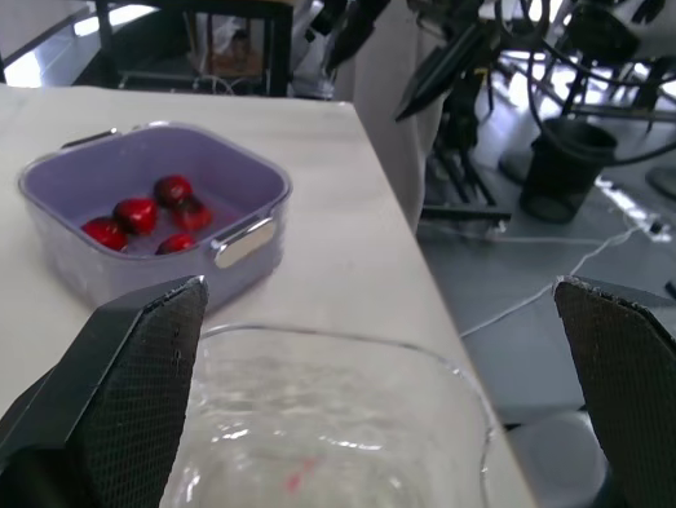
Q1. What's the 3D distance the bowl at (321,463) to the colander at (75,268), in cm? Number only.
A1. 18.8

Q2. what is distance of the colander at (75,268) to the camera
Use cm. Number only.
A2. 30.9

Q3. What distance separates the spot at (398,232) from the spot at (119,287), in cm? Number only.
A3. 25.4

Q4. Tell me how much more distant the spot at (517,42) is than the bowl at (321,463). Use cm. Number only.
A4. 11.3

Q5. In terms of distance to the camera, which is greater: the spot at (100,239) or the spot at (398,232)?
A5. spot at (398,232)

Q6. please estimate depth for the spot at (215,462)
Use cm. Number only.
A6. 26.3

